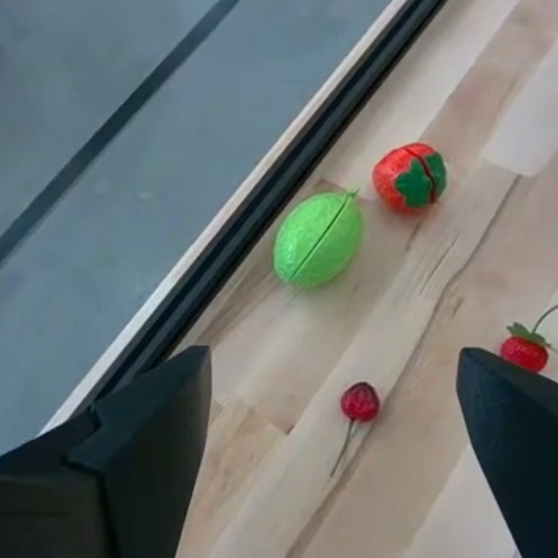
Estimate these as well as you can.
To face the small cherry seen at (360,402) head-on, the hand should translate 2.9 cm to the right and 10.9 cm down.
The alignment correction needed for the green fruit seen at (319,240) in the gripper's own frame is 0.7 cm to the right and 2.8 cm down.
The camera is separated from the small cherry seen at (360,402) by 28.9 cm.
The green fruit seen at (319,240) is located 20.3 cm from the end effector's fingertips.
